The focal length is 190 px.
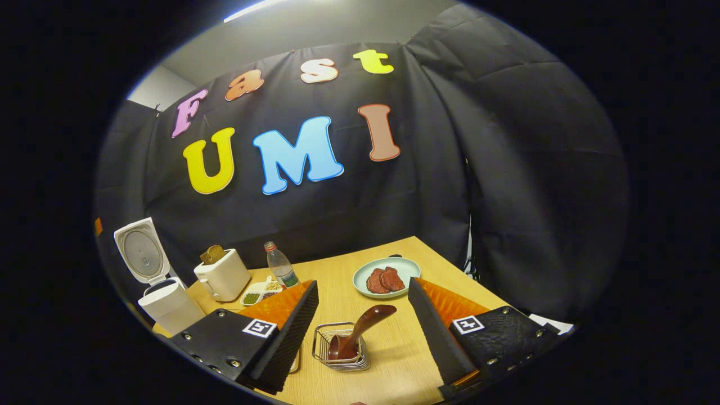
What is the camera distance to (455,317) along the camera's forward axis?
0.242 ft

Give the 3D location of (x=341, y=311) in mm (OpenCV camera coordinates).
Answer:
(-49, 311, 391)

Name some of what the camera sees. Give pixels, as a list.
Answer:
- square wire chopstick holder (346, 366)
- brown wooden spoon (360, 331)

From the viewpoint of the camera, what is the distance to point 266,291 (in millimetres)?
495

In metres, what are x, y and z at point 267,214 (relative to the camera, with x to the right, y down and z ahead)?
(-0.401, 0.041, 0.702)

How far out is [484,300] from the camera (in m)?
0.286

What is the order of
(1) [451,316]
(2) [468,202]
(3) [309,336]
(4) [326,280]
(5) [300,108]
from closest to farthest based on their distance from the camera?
(1) [451,316] → (3) [309,336] → (4) [326,280] → (5) [300,108] → (2) [468,202]

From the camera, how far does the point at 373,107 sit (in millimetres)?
696

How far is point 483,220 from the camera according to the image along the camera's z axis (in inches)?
26.64

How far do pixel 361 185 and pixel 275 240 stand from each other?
467mm

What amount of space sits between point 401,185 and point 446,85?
0.641m

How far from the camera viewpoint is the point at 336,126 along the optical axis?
0.691 m

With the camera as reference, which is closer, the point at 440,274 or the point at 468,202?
the point at 440,274

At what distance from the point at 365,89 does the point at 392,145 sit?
1.136 ft

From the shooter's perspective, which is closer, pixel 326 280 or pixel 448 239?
pixel 326 280

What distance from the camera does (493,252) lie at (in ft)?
2.082

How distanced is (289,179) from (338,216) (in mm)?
271

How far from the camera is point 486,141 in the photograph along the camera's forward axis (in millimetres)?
569
